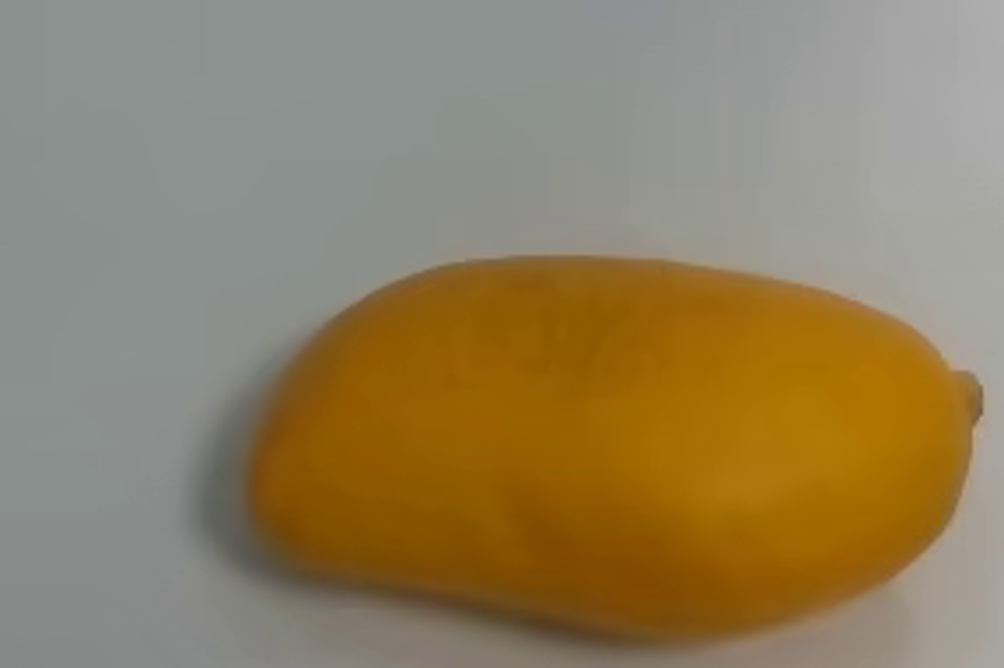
Can I get the width of the mango at (x=606, y=445)? Reply in plain English. Close to 6.4 cm.
The mango at (x=606, y=445) length? Reply in plain English. Probably 11.4 cm.
